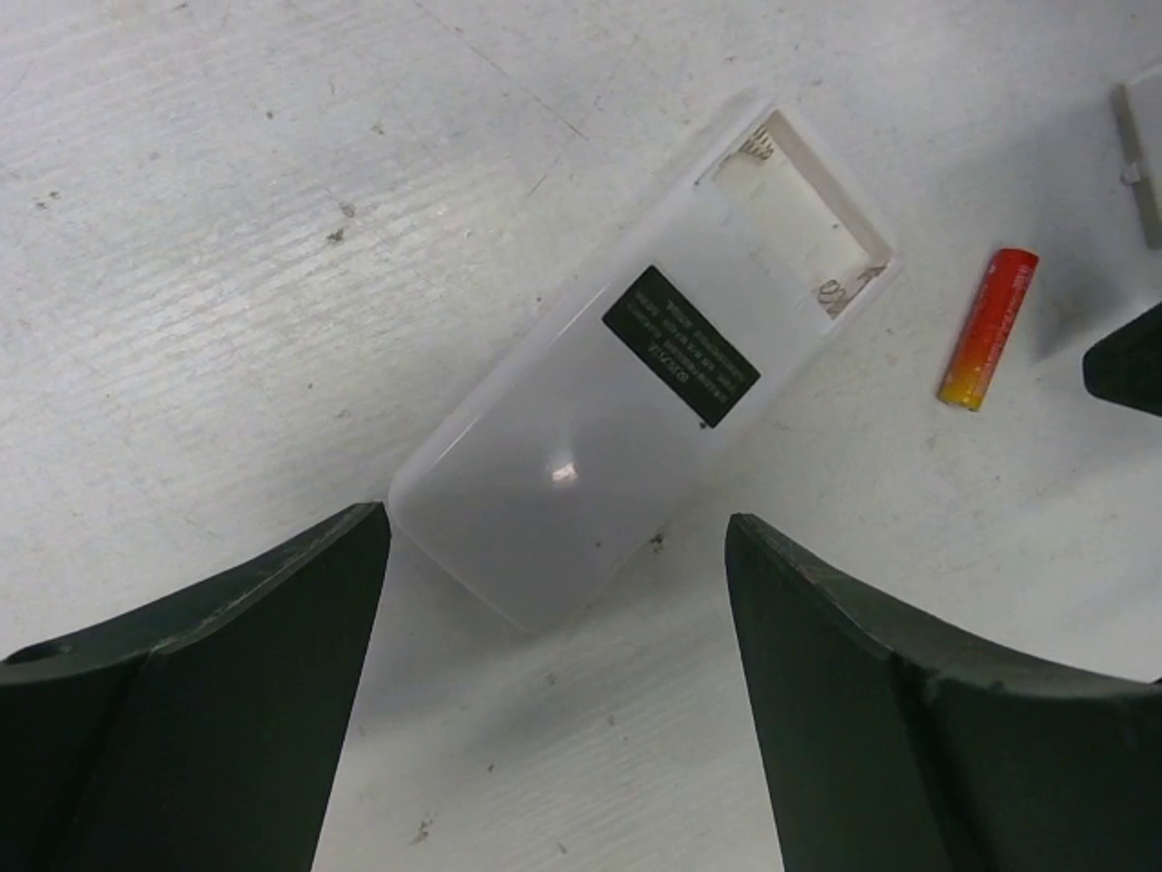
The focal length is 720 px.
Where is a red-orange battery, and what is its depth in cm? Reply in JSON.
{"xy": [1010, 271], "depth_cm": 18.7}
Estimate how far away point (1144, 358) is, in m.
0.160
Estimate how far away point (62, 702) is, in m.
0.058
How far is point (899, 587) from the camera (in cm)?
20.3
